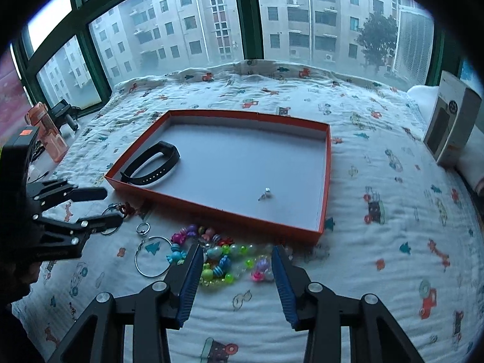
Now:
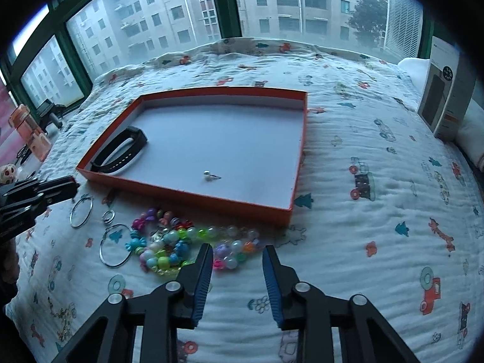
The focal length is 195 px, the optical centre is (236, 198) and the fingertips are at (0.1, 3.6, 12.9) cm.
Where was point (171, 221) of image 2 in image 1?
[214, 238]
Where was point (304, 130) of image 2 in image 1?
[327, 161]
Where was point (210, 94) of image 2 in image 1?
[239, 117]
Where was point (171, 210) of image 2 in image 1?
[211, 227]
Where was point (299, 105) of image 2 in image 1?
[322, 136]
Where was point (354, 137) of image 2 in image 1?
[367, 167]
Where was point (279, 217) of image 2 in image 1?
[310, 238]
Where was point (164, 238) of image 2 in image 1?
[207, 253]
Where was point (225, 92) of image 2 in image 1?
[254, 118]
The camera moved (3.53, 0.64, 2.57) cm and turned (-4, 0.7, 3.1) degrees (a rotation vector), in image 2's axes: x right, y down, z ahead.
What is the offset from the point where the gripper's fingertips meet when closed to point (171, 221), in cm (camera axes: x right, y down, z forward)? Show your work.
Same point in image 1: (214, 238)
Lens distortion: small
With the camera's turn undone = (214, 238) rotated by (4, -0.7, -3.1) degrees = (214, 225)
Disparity in x = 214 - 171 = 43 px
Pixels from centre = 214 - 236 = -22 px
Depth = (focal length * move right - pixels from centre * move ahead) / disparity = (195 * 3.53 - (-22) * 2.57) / 43 = (688.35 - (-56.54)) / 43 = 744.89 / 43 = 17.3 cm
Right of the camera ~ -6.0 cm
Down from the camera ~ 2.2 cm
Offset = (right, down, depth) - fingertips = (-6.0, 2.2, 17.3) - (0.1, 3.6, 12.9) = (-6.1, -1.4, 4.4) cm
If I closed now, would that point be between the fingertips? no
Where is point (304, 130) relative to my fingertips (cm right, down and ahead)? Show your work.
Same point in image 1: (327, 161)
Lens distortion: too large to triangulate
Depth by eye ~ 19.1 cm
Right of the camera ~ 7.3 cm
Down from the camera ~ -7.2 cm
Offset = (right, down, depth) - fingertips = (7.3, -7.2, 19.1) - (0.1, 3.6, 12.9) = (7.2, -10.8, 6.2) cm
If I closed now, would that point be between the fingertips? no
